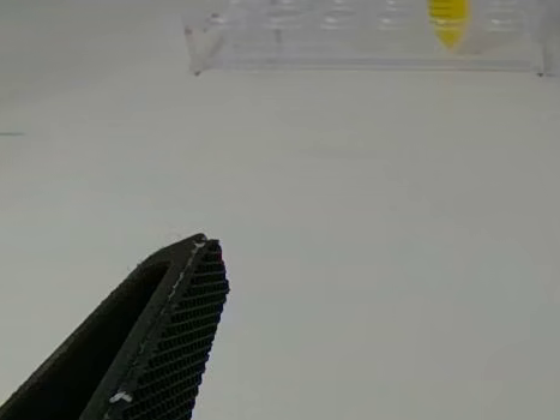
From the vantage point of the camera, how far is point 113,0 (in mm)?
694

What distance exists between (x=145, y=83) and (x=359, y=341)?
293mm

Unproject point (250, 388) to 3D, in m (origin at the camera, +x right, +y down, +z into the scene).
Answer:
(-0.011, 0.067, 0.300)

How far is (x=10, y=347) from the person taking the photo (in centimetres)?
34.1

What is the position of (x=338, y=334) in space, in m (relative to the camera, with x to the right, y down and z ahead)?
(0.024, 0.051, 0.319)

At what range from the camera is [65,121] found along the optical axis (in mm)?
513

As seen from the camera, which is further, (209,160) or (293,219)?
(209,160)

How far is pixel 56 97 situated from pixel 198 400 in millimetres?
299

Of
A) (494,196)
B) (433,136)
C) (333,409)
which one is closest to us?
(333,409)

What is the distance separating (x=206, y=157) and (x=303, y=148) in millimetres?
53

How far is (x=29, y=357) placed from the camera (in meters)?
0.34

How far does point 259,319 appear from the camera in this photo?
13.13 inches

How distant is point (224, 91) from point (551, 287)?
272 mm

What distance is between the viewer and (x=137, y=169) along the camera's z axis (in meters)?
0.45

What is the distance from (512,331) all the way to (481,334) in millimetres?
13

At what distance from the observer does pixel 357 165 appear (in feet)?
1.42

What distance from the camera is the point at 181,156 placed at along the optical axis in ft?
1.51

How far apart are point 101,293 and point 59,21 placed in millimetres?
360

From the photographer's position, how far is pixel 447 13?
20.12 inches

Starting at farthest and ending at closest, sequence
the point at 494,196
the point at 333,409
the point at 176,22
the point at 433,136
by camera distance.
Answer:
the point at 176,22
the point at 433,136
the point at 494,196
the point at 333,409

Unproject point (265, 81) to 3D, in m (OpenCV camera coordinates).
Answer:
(-0.006, -0.083, 0.535)

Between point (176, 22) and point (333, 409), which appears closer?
point (333, 409)
